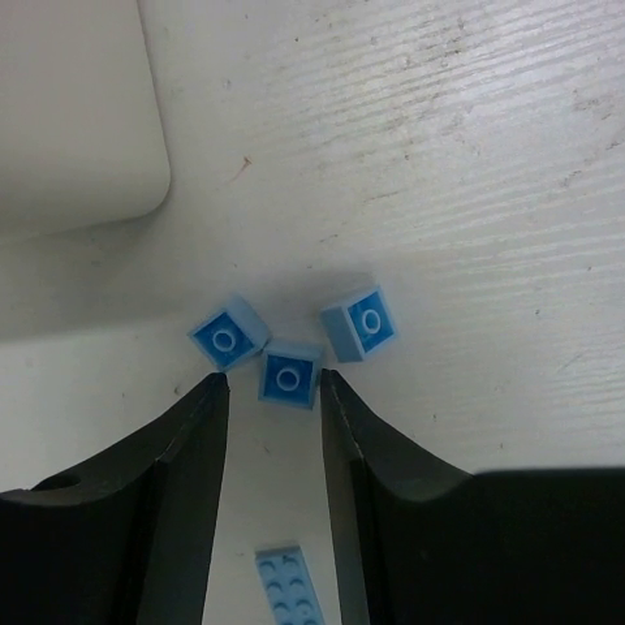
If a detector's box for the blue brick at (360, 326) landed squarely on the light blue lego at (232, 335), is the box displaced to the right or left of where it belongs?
left
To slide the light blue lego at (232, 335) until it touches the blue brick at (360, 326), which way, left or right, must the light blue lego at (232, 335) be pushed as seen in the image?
right
